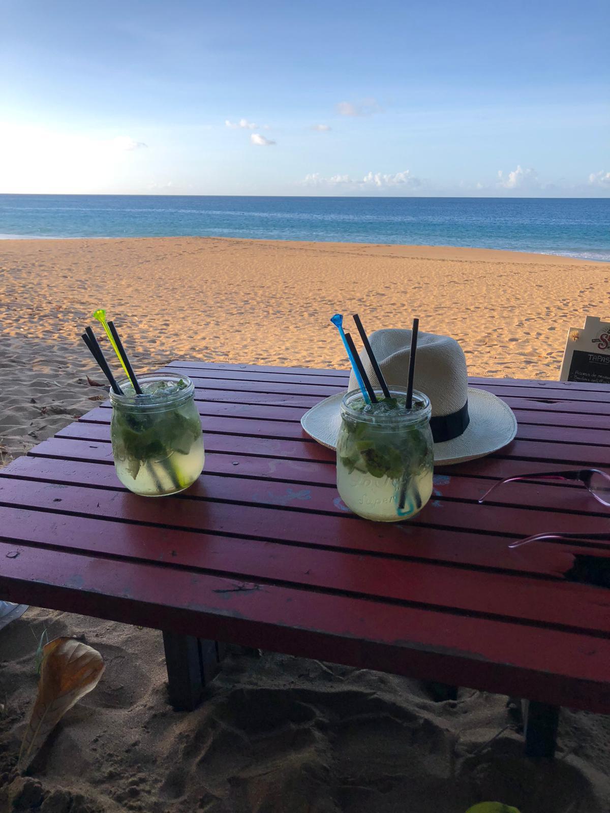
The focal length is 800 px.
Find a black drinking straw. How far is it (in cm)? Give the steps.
Position in the image: (412, 364)
Endpoints: (408, 408), (416, 319)
Apparent size = sqrt((416 - 408)^2 + (408 - 319)^2) = 89 px
True size: about 7.7 cm
Distance = focal length * true size / apparent size = 800 * 7.7 / 89 = 69.2 cm
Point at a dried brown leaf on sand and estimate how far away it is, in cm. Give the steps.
Position in the image: (59, 689)
Endpoints: (20, 768), (83, 644)
Apparent size = sqrt((83 - 20)^2 + (768 - 644)^2) = 139 px
True size: about 15.6 cm
Distance = focal length * true size / apparent size = 800 * 15.6 / 139 = 89.8 cm
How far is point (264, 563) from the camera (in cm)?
66.4
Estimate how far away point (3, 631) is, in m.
1.038
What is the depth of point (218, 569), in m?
0.659
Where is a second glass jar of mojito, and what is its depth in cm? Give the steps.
Position in the image: (386, 455)
Endpoints: (384, 520), (390, 387)
Apparent size = sqrt((390 - 384)^2 + (520 - 387)^2) = 133 px
True size: about 11.4 cm
Distance = focal length * true size / apparent size = 800 * 11.4 / 133 = 68.6 cm
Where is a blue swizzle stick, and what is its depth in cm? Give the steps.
Position in the image: (349, 353)
Endpoints: (335, 314), (368, 403)
Apparent size = sqrt((368 - 335)^2 + (403 - 314)^2) = 95 px
True size: about 8.0 cm
Distance = focal length * true size / apparent size = 800 * 8.0 / 95 = 67.4 cm
